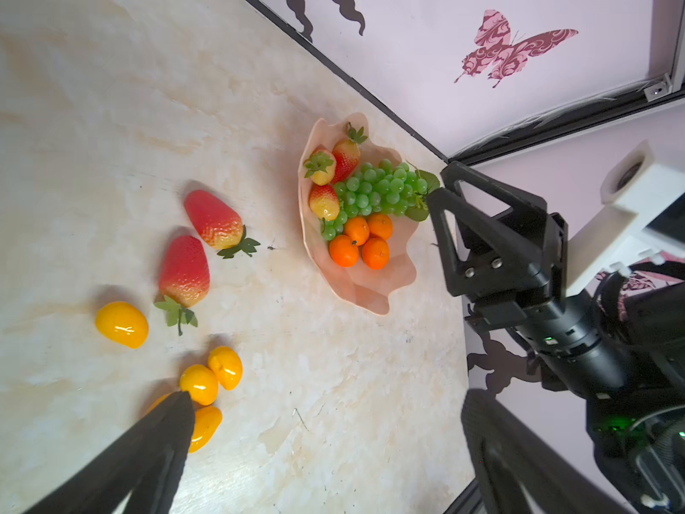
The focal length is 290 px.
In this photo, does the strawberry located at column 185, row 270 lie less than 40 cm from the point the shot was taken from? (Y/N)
Y.
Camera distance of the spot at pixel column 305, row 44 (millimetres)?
443 mm from the camera.
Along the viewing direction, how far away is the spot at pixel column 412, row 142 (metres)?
Depth: 0.649 m.
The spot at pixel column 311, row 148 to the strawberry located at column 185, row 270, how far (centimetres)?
~18.8 cm
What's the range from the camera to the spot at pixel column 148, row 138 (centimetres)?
24.5 cm or so.
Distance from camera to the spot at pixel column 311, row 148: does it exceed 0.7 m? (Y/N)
N.
